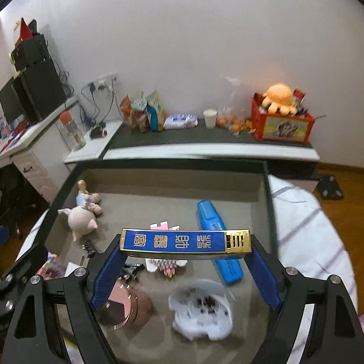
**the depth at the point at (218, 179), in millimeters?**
~225mm

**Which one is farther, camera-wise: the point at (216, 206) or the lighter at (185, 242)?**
the point at (216, 206)

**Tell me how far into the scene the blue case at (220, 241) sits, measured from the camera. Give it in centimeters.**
~9.6cm

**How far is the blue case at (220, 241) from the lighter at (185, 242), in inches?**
~0.8in

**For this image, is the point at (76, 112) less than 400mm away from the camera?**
no

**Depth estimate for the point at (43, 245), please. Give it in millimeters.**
~170mm

